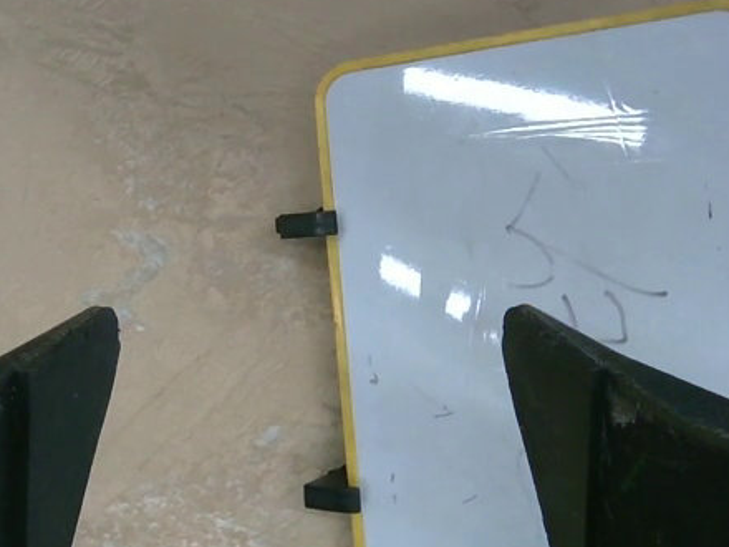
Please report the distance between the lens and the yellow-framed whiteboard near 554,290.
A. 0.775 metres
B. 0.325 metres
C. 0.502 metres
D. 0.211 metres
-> B. 0.325 metres
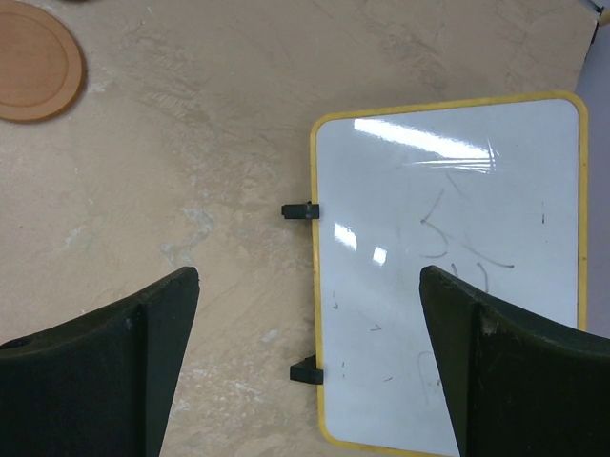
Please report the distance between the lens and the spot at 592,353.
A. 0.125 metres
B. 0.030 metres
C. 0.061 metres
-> C. 0.061 metres
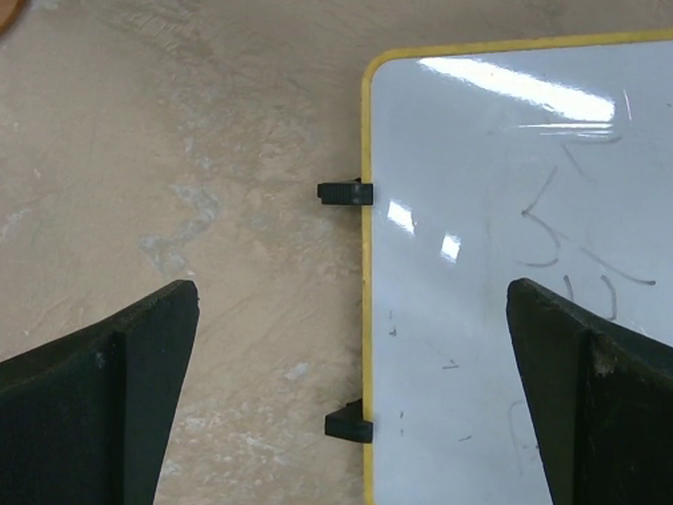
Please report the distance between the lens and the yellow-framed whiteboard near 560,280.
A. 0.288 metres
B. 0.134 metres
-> A. 0.288 metres
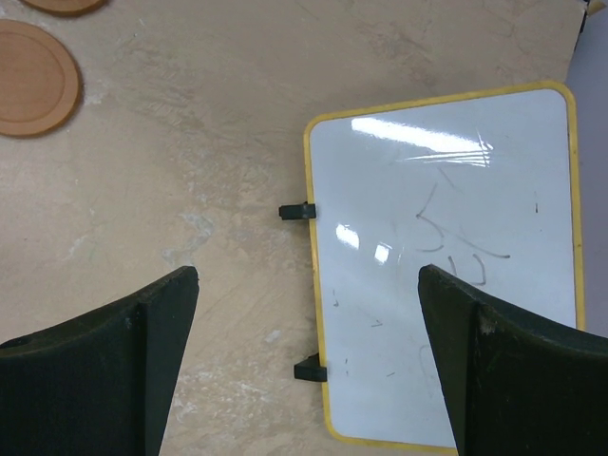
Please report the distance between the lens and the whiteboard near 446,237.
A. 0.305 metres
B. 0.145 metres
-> A. 0.305 metres
